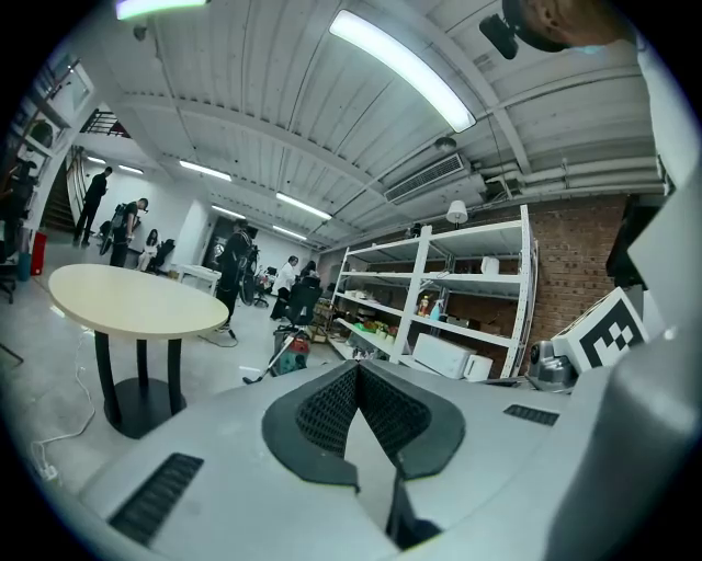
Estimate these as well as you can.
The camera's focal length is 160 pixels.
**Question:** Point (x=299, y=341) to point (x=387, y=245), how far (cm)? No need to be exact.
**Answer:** Around 165 centimetres.

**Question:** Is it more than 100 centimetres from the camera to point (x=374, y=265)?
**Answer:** yes

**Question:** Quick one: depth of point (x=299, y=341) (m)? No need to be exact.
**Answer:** 1.62 metres or so.

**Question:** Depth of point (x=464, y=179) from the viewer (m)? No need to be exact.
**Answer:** Roughly 1.45 metres from the viewpoint.

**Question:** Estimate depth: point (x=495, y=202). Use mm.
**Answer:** Approximately 1484 millimetres.

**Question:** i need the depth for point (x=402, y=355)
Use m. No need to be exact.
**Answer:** Its depth is about 1.50 metres.

